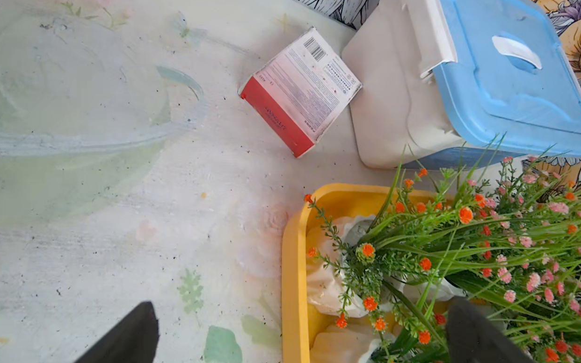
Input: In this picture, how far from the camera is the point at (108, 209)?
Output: 29.0 cm
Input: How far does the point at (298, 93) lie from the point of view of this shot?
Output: 36.6 cm
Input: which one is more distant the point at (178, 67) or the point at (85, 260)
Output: The point at (178, 67)
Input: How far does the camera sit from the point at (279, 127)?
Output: 37.7 cm
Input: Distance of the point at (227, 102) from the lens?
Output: 36.8 cm
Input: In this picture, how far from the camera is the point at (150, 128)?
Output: 32.1 cm
